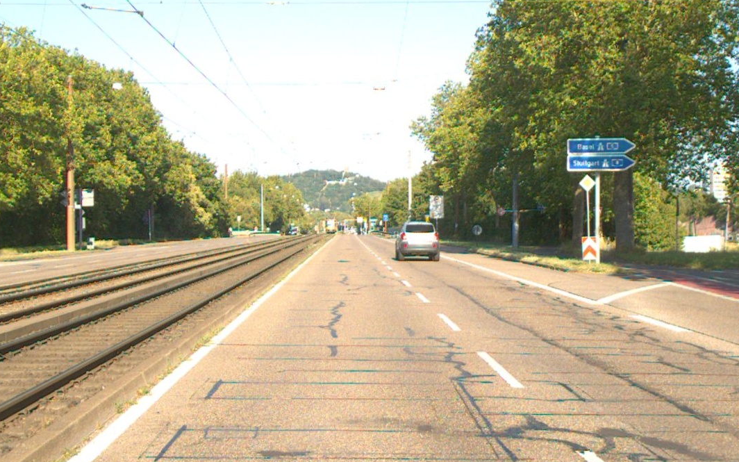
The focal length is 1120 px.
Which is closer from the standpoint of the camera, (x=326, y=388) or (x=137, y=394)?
(x=137, y=394)

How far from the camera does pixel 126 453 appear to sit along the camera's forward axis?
7.67 meters

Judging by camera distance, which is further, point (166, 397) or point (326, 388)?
point (326, 388)

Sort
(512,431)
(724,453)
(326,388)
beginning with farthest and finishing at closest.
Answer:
1. (326,388)
2. (512,431)
3. (724,453)

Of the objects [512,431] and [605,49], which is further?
[605,49]

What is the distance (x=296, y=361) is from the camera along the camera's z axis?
12.7 metres

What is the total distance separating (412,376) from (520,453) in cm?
393

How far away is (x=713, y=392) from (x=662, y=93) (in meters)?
42.0

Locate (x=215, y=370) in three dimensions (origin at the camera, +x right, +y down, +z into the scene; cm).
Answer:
(-163, 141, 1192)

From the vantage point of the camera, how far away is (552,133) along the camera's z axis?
51629mm

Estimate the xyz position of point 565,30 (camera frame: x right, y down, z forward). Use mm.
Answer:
(8217, -7986, 46870)

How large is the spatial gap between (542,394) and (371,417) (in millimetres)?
2021

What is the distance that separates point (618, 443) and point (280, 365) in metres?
5.12

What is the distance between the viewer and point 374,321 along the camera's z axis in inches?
719

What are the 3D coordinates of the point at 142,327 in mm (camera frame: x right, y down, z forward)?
(-3850, 1565, 19051)

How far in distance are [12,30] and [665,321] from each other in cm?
6325

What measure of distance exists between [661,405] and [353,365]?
3.81 meters

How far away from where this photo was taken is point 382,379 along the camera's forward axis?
11344 mm

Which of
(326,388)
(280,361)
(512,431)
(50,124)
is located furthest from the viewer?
(50,124)

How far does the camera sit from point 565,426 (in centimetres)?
878

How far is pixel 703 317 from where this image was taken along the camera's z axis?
19.6 metres

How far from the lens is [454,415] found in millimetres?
9101

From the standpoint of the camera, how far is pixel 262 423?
882 cm
